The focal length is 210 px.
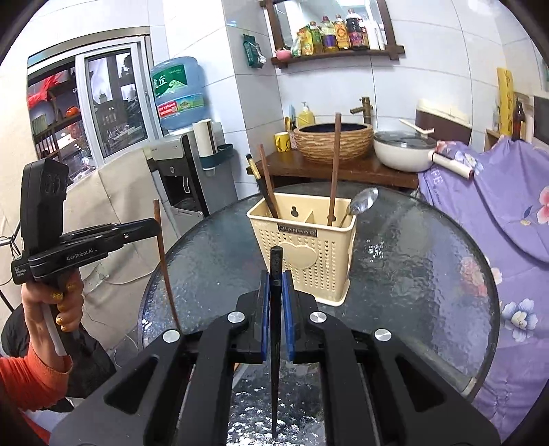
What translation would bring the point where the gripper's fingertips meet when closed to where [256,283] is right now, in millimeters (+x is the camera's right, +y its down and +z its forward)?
(-36, 79, 256)

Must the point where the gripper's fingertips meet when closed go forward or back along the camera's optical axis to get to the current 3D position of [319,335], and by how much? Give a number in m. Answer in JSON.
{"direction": "back", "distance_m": 0.058}

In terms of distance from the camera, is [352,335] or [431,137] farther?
[431,137]

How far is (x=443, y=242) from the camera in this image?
367 mm

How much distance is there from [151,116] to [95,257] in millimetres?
1244

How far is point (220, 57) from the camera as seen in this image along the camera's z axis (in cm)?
80.1

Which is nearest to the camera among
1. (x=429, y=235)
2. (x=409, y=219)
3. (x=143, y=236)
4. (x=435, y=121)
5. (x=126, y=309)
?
(x=143, y=236)

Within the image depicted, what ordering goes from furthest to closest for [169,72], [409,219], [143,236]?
[169,72] > [409,219] > [143,236]

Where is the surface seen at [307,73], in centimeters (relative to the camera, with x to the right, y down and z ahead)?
(19.9, -87.7, 102.0)

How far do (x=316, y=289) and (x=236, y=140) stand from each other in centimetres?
95.3

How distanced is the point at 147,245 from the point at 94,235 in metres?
1.154

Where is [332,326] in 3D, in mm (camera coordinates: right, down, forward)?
(23, 41, 73)

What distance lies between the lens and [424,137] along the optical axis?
2.102 feet

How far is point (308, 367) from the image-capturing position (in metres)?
0.232

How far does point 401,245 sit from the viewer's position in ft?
1.300

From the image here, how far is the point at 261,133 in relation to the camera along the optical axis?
3.619 feet

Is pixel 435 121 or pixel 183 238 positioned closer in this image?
pixel 183 238

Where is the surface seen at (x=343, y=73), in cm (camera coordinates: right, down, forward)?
(38.5, -82.6, 92.4)

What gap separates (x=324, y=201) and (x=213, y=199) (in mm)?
901

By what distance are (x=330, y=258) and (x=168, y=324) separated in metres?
0.307

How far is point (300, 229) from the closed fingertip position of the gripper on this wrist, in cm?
13.4

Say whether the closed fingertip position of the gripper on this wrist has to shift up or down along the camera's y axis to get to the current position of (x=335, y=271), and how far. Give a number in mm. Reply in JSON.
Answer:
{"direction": "down", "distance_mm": 30}

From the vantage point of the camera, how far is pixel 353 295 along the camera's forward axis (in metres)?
0.321

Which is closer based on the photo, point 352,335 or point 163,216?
point 352,335

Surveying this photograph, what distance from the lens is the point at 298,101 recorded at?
3.769 ft

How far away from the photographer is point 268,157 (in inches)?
44.97

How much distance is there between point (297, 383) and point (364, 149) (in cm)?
88.4
